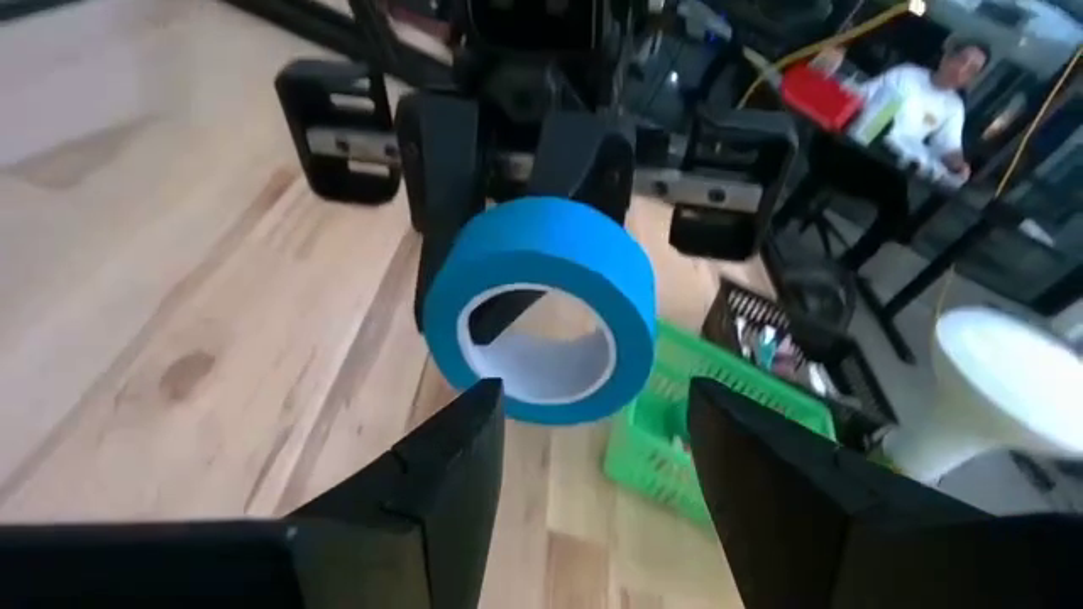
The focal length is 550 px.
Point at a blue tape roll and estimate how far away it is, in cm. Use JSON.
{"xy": [544, 244], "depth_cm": 12.3}
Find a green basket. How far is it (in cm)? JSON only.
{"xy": [648, 464], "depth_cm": 30.9}
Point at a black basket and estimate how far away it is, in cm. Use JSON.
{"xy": [863, 416], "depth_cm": 42.4}
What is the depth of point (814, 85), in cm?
240.0
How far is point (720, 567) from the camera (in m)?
0.33
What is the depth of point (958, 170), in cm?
268.2
